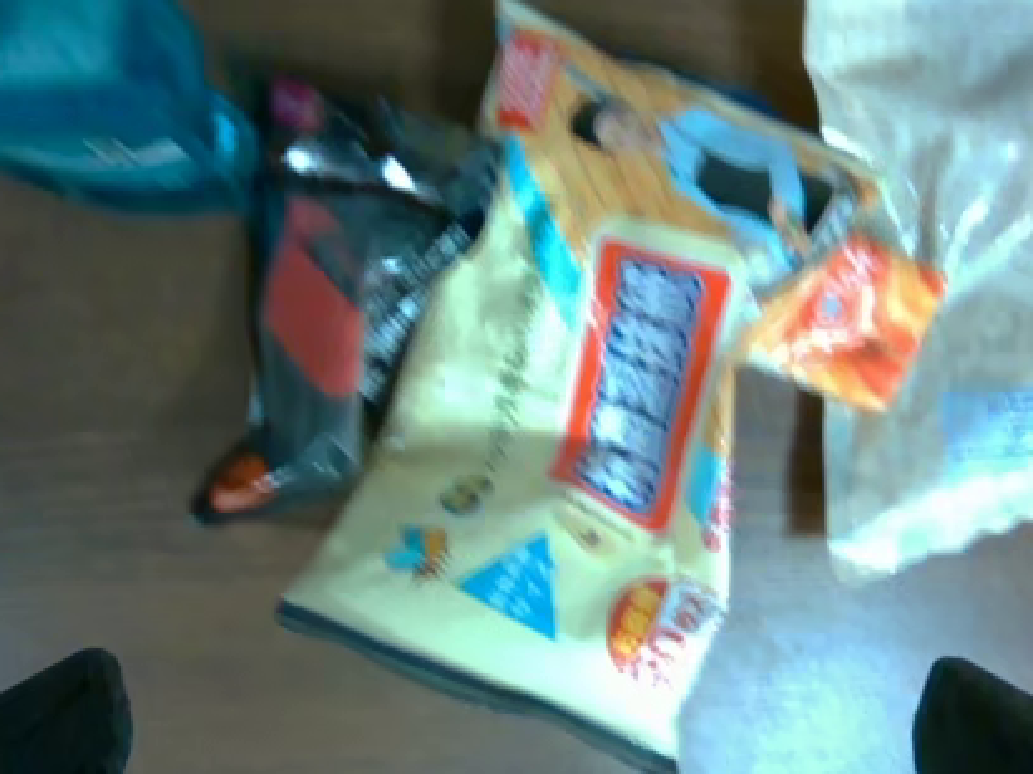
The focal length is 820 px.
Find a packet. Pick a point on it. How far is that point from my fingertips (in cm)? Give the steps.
Where the fingertips would meet: at (516, 698), depth ≈ 9.5 cm
Packet: at (378, 177), depth ≈ 25.2 cm
Ahead = object depth - fingertip depth = 25.2 - 9.5 = 15.7 cm
Right of the fingertips ≈ -4.3 cm
Down from the fingertips ≈ -10.4 cm
Total distance = √(ahead² + right² + down²) = √(15.7² + (-4.3)² + (-10.4)²) = 19.3 cm
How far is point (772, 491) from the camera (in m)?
0.309
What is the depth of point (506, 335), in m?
0.261
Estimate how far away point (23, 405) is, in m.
0.256
